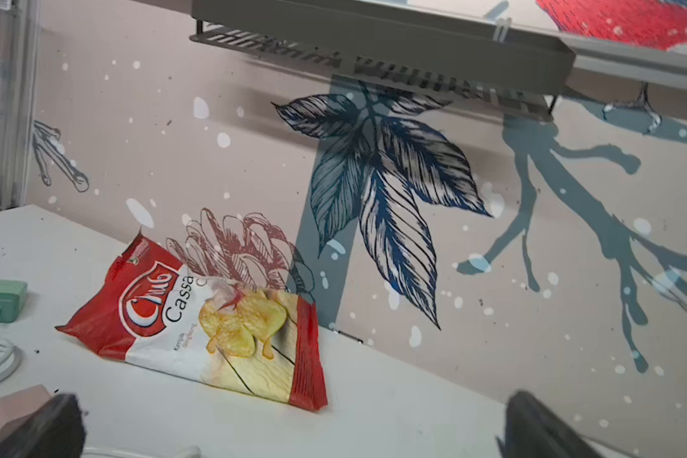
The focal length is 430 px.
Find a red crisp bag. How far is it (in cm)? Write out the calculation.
Location: (208, 330)
Endpoints: (102, 288), (322, 373)
Span in the image = √((322 − 102)² + (373 − 288)²) = 236 px
Real span ≈ 26.7 cm
Depth = focal length × real span / span in the image = 430 × 26.7 / 236 = 48.6 cm
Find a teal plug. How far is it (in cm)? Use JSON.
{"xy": [1, 298], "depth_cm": 47.0}
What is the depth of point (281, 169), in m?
0.650
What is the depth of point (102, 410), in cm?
39.5
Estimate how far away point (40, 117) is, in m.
0.780
